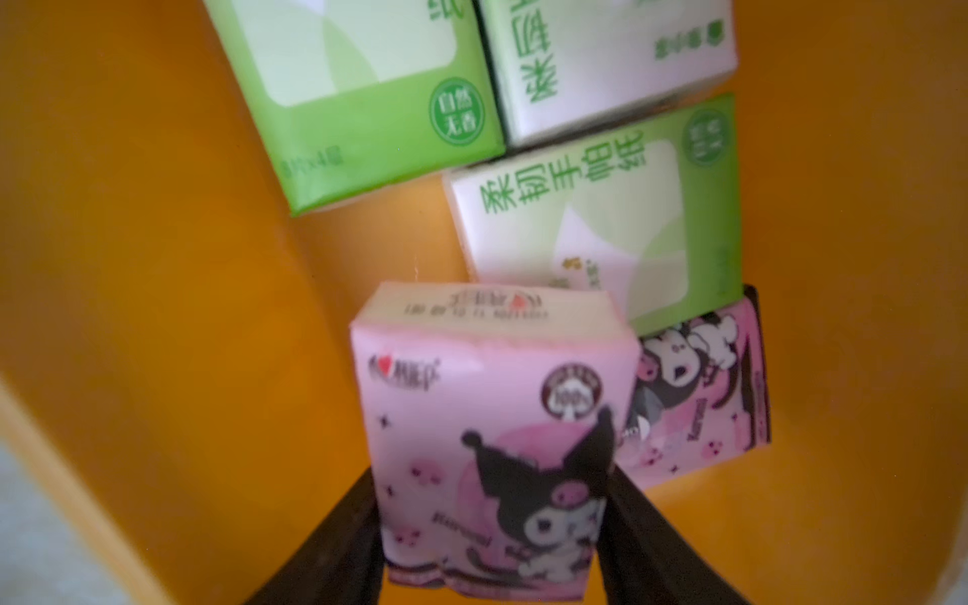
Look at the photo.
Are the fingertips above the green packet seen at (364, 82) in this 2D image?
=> No.
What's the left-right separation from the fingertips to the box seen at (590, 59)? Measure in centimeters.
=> Right by 2.3 centimeters.
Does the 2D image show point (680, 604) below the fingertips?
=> Yes.
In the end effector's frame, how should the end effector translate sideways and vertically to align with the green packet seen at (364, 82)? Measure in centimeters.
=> Left by 2.6 centimeters and up by 9.4 centimeters.
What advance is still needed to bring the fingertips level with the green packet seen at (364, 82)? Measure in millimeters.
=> Approximately 21 millimeters.
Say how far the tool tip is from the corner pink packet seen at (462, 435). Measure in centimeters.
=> Approximately 3.7 centimeters.
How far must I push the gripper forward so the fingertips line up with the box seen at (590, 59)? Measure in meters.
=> Approximately 0.028 meters.
